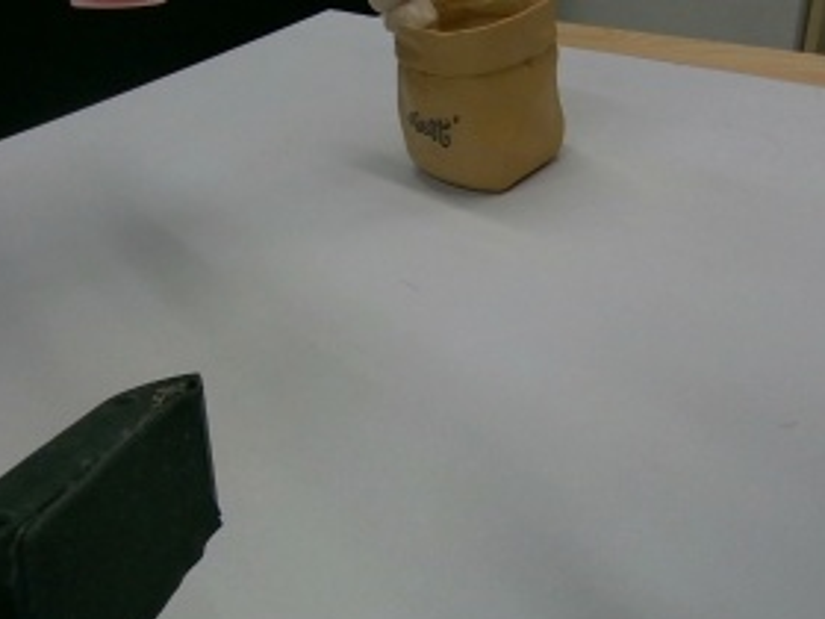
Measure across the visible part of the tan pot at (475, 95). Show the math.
Physical span ≈ 7.6 cm
Edges: (398, 99), (557, 91)
Span in the image = sqrt((557 - 398)^2 + (99 - 91)^2) = 159 px
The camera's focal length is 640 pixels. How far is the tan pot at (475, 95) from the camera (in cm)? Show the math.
Depth = focal length * physical span / span in the image = 640 * 7.6 / 159 = 30.6 cm
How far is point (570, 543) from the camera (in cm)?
16.9
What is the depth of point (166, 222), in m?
0.35
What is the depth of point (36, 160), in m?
0.46
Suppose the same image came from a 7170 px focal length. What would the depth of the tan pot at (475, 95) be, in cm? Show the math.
Depth = focal length * physical span / span in the image = 7170 * 7.6 / 159 = 342.7 cm
